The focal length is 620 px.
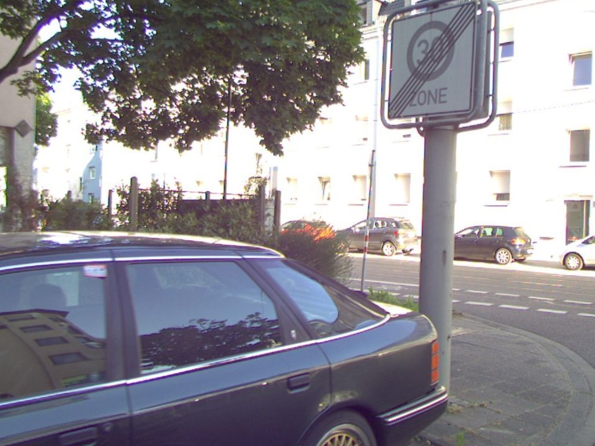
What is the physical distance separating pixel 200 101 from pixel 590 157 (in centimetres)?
1976

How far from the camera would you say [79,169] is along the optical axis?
67107mm

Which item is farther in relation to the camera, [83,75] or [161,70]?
[83,75]

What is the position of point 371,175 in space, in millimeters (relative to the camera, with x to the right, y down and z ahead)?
(1359, -839, 11333)

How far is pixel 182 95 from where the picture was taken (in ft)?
35.1

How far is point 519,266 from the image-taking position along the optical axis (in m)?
20.3

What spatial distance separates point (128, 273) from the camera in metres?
2.45

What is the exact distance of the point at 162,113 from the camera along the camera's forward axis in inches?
457

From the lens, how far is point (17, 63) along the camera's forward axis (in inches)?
324

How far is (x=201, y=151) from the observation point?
141 feet

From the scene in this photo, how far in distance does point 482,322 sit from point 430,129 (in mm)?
21335

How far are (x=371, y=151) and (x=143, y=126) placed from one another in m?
4.10

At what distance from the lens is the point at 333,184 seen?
33785 millimetres

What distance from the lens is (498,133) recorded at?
2738 centimetres

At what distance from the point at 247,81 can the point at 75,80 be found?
4.39 meters

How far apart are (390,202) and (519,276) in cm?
1504

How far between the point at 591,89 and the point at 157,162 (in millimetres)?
30567

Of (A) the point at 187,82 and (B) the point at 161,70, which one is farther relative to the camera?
(A) the point at 187,82

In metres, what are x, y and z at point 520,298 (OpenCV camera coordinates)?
(4.34, 1.40, 12.10)

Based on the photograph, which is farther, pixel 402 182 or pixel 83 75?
pixel 402 182

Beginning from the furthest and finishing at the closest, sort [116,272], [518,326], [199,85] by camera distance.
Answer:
1. [199,85]
2. [518,326]
3. [116,272]

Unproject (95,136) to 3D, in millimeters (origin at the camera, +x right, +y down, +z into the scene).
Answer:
(-3452, -1425, 10481)

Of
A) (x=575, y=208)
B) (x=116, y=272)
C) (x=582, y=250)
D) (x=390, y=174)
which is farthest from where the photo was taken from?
(x=390, y=174)
